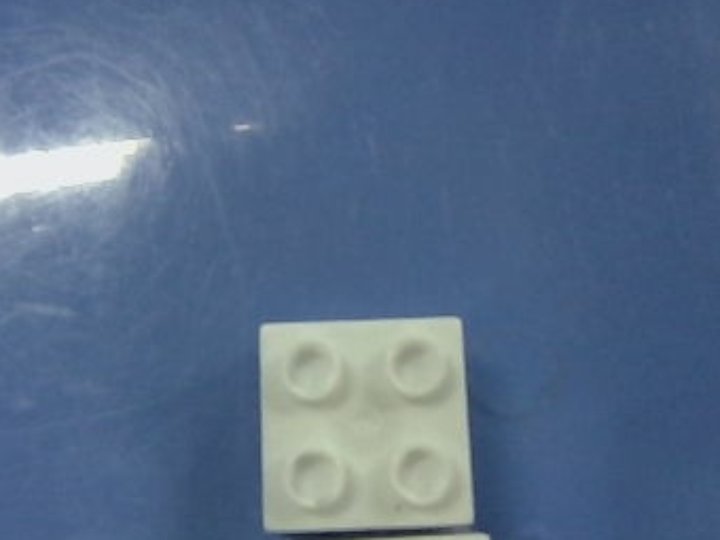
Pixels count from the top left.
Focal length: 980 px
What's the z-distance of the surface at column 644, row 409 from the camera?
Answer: Seen from the camera, the surface at column 644, row 409 lies at a depth of 0.172 meters.
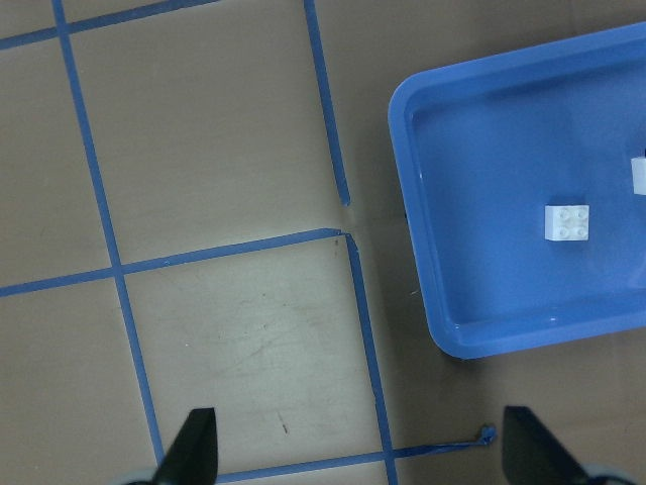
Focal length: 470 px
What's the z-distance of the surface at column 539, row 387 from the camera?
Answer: Seen from the camera, the surface at column 539, row 387 lies at a depth of 0.469 meters.
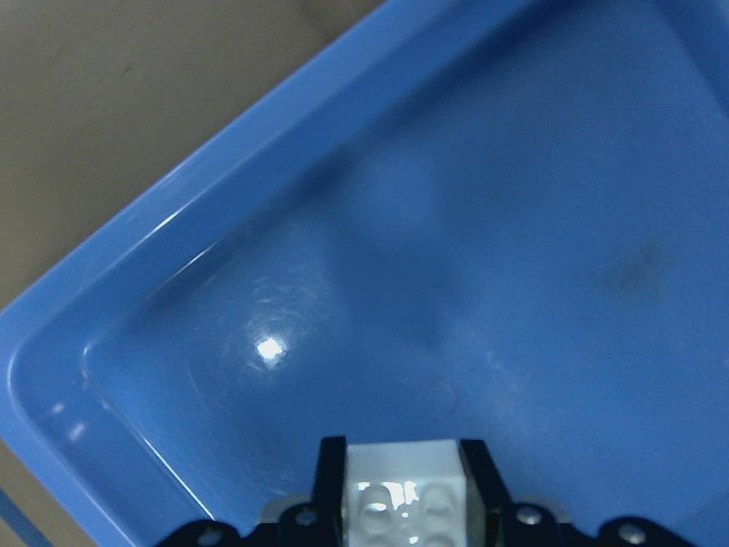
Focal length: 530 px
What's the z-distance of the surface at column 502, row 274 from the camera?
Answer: Seen from the camera, the surface at column 502, row 274 lies at a depth of 0.214 meters.
